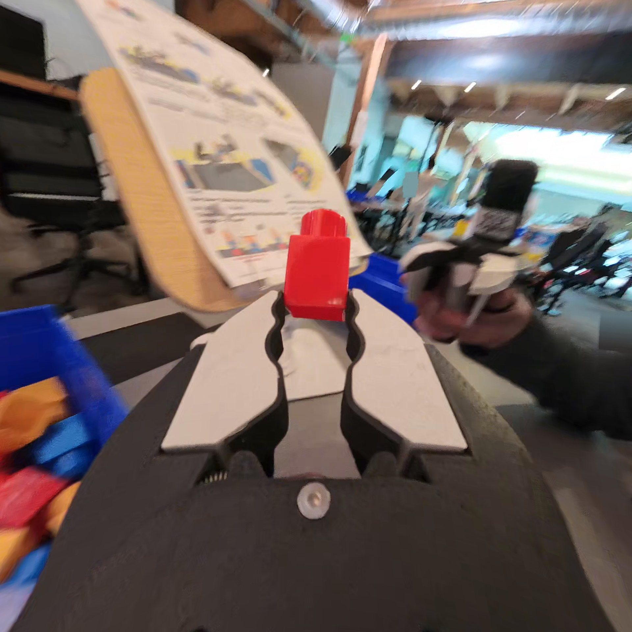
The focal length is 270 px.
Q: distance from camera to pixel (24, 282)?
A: Around 1.72 meters.
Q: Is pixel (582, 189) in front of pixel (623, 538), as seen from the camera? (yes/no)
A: no
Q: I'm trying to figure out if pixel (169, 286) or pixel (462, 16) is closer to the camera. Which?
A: I'd say pixel (169, 286).
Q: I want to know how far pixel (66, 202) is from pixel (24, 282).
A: Around 0.73 meters.
